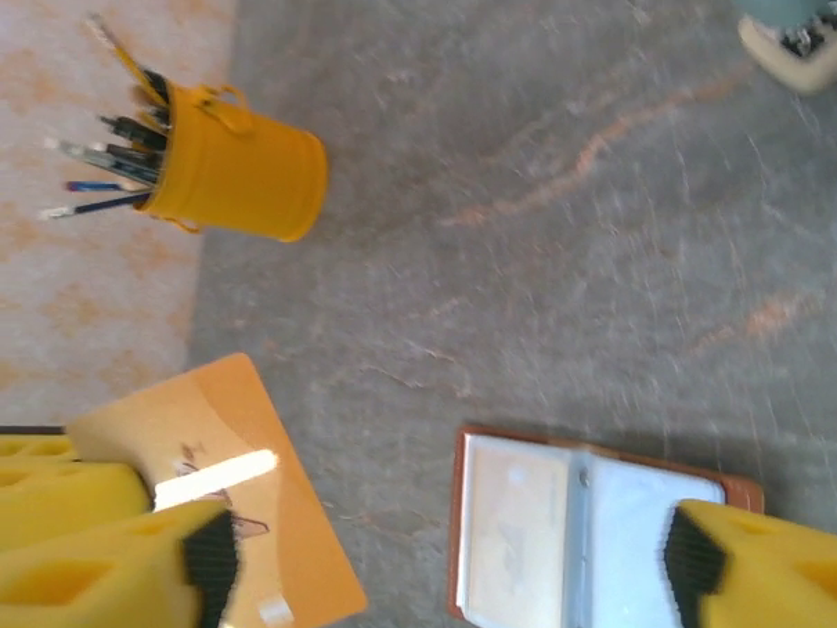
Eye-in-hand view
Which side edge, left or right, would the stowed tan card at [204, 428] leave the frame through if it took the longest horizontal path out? right
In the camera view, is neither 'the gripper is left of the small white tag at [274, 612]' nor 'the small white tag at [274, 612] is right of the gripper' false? no
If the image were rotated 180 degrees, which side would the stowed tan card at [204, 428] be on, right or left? right
